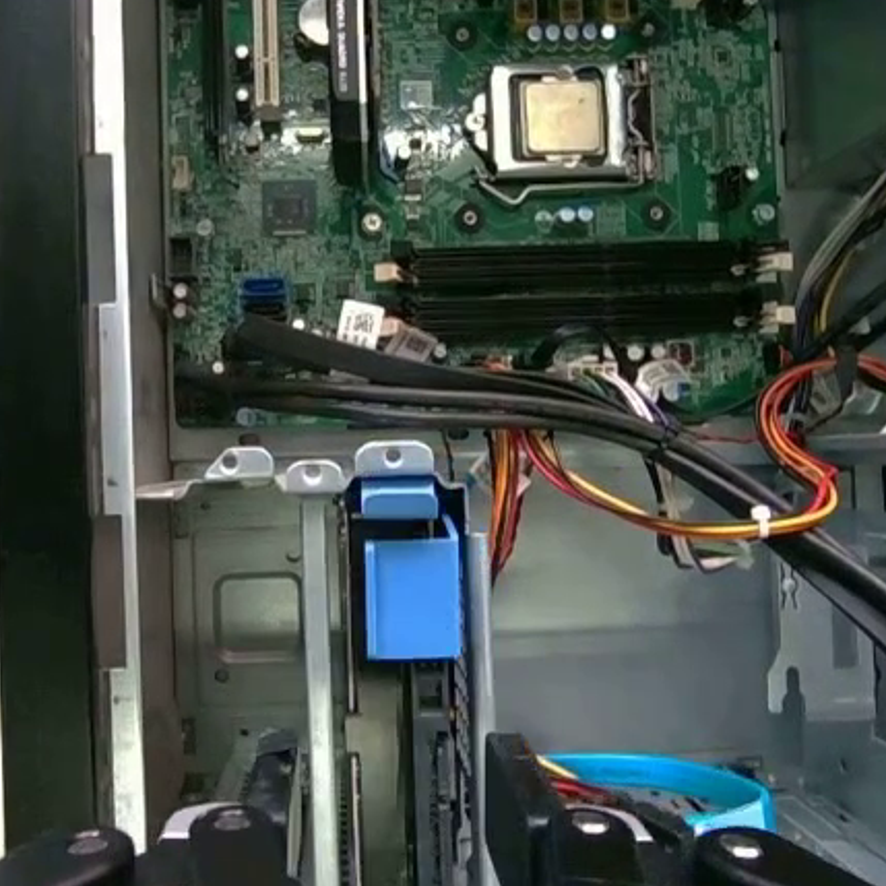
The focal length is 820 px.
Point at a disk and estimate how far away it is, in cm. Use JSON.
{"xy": [409, 568], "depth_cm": 17.9}
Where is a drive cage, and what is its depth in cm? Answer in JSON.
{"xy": [242, 639], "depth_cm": 33.1}
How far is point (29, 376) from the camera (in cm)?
16.3
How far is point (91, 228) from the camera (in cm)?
16.9
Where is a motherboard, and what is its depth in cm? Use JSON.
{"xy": [304, 207], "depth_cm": 32.1}
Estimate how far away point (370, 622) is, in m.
0.178
